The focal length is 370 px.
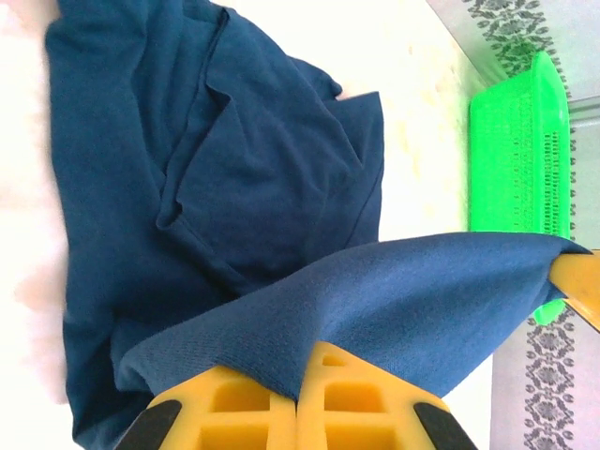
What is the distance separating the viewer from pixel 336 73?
0.32 meters

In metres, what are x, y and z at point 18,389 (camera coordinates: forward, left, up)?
(0.156, 0.118, -0.069)

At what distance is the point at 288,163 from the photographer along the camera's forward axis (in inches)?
10.10

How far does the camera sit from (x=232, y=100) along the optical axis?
0.22m

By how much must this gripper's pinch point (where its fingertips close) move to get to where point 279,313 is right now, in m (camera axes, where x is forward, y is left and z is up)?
(-0.014, 0.004, 0.016)

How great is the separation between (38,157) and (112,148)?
3.0 centimetres

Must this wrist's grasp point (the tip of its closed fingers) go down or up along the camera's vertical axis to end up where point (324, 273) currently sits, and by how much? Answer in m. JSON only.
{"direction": "up", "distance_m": 0.022}

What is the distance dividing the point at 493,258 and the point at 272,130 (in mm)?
155

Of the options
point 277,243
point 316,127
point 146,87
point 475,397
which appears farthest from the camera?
point 475,397

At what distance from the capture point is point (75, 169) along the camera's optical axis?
0.16m

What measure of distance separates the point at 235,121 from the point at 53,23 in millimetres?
97

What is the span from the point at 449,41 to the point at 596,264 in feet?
1.41

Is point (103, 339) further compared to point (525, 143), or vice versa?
point (525, 143)

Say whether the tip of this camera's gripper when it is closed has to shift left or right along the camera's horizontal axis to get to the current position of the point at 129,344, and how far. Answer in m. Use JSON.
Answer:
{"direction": "left", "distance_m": 0.077}

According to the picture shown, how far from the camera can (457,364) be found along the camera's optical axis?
5.70 inches

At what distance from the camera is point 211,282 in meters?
0.21

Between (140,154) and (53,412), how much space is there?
0.13 metres

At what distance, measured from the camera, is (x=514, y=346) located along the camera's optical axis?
68.1cm

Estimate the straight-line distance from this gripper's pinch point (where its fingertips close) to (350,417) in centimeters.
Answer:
3.5

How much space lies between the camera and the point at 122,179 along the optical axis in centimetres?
17.5

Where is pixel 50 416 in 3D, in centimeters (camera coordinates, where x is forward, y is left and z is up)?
(16.4, 11.0, -8.5)

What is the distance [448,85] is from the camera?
0.50 meters

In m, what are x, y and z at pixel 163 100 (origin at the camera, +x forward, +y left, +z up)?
(0.193, 0.068, 0.067)

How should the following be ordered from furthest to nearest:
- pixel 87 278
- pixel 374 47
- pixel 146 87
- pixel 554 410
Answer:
pixel 554 410
pixel 374 47
pixel 146 87
pixel 87 278

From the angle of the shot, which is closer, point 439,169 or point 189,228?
point 189,228

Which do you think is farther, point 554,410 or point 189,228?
point 554,410
